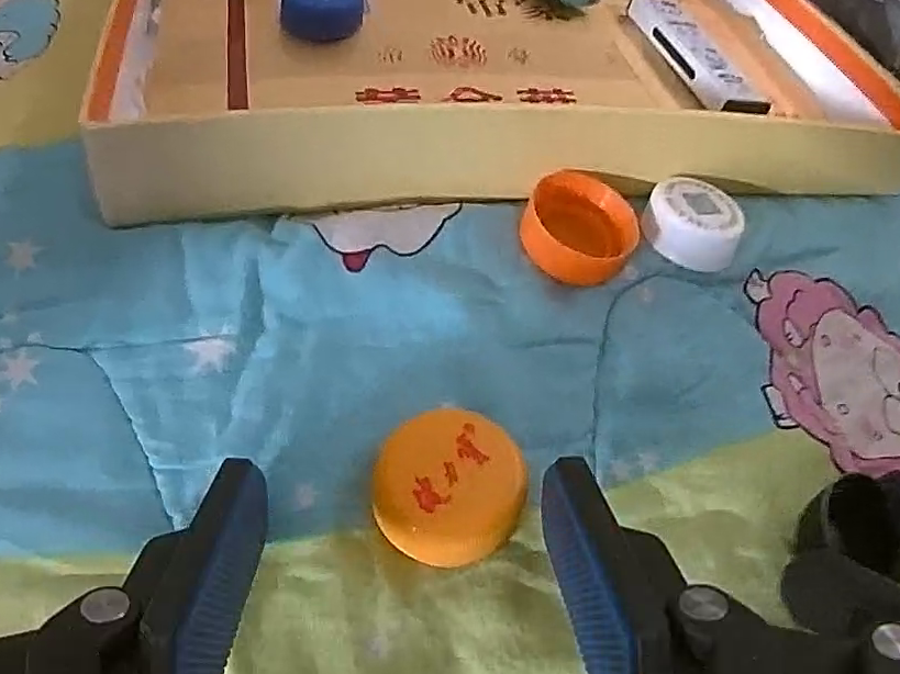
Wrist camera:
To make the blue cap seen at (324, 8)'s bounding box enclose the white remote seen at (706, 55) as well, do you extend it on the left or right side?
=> right
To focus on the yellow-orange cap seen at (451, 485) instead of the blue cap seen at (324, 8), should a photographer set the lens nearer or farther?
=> nearer
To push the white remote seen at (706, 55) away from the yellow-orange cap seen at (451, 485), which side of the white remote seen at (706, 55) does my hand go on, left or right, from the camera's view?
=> left
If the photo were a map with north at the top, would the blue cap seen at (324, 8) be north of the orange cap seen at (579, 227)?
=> yes
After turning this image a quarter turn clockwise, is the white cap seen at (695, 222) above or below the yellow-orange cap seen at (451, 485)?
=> below
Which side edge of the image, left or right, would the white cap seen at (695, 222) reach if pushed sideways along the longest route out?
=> left
